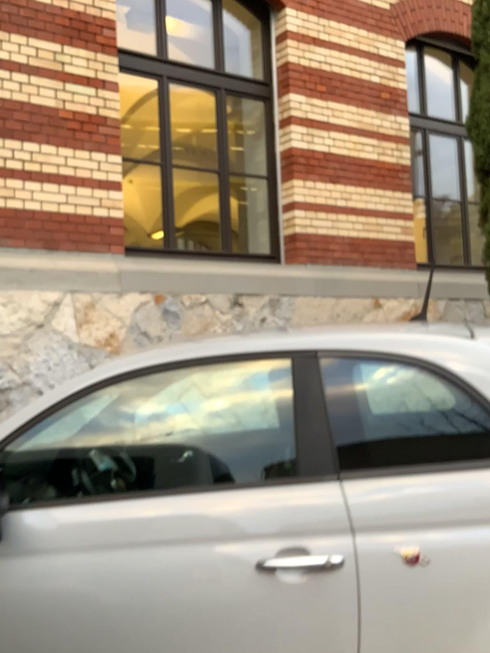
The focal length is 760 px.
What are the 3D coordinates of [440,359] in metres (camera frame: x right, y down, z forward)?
(0.58, 0.10, 2.26)

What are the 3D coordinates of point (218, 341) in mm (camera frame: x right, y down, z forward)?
(-84, 49, 2410)

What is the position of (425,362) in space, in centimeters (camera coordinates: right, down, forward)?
(54, 11, 226)

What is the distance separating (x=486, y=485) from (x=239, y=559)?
0.70m

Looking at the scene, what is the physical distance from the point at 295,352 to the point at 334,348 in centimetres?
12

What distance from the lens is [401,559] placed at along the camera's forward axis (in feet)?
6.69

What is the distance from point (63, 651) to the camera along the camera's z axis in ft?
7.09

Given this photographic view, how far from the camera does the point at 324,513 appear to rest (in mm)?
2116

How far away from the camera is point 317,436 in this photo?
2.38 m

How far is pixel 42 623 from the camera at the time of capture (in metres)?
2.17

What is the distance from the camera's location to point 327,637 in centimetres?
204

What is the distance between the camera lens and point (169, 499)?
2187 mm

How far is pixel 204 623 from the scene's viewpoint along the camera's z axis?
82.3 inches

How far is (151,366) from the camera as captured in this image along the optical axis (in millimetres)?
2402

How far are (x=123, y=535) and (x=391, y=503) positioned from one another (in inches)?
30.0
